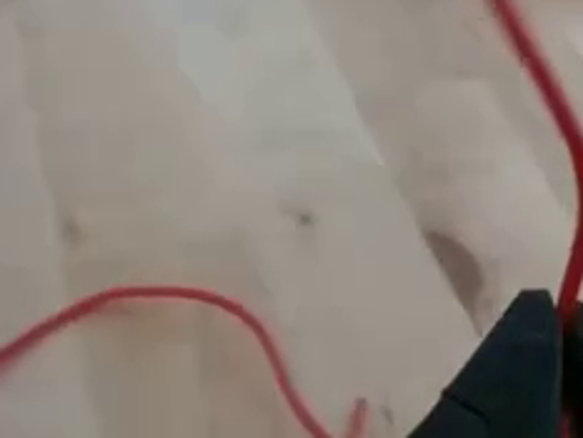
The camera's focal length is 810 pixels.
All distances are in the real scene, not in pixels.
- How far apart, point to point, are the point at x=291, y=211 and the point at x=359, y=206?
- 1.8 cm
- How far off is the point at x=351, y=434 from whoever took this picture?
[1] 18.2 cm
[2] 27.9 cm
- [1] 18.2 cm
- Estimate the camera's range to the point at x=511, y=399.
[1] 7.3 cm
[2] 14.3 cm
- [1] 7.3 cm
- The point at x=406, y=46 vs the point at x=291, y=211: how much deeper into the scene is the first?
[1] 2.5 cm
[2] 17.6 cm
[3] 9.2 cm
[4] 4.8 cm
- [4] 4.8 cm
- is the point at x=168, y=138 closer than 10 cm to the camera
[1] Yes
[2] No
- [2] No
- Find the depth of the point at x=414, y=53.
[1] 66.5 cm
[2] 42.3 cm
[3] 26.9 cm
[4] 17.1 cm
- [3] 26.9 cm
